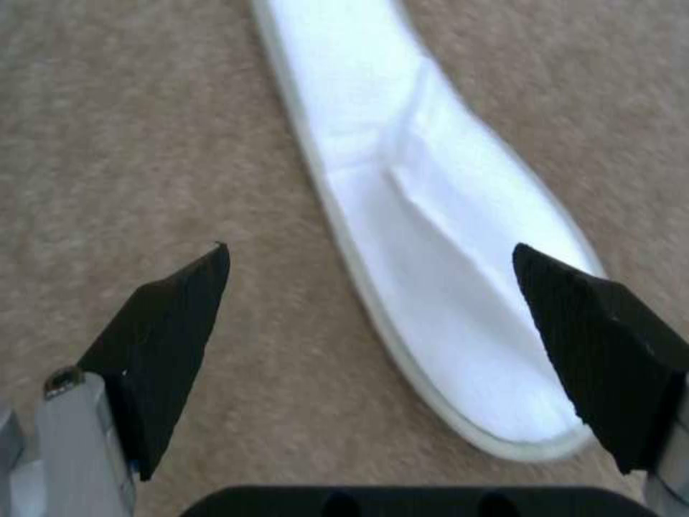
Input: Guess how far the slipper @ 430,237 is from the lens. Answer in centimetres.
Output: roughly 18.8 cm
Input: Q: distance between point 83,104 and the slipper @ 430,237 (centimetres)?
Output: roughly 21.6 cm
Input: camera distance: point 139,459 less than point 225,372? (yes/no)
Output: yes
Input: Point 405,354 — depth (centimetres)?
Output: roughly 18.0 cm
